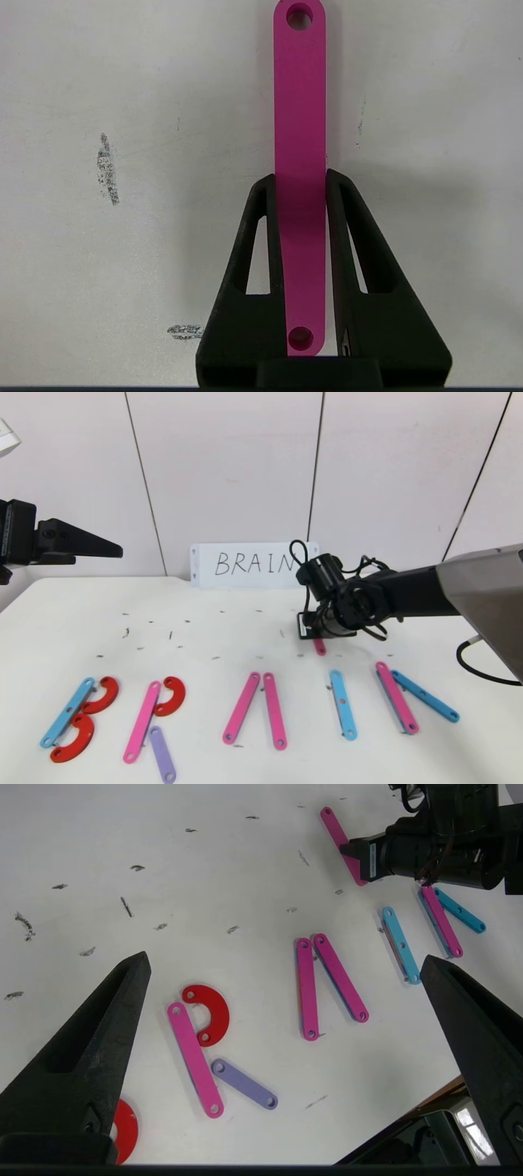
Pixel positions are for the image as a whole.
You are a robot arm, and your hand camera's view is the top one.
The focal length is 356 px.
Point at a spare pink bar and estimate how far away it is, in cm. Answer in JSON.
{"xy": [300, 163], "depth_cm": 12.3}
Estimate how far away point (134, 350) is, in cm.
13.7
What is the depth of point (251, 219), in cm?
11.3
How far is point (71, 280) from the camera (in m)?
0.136
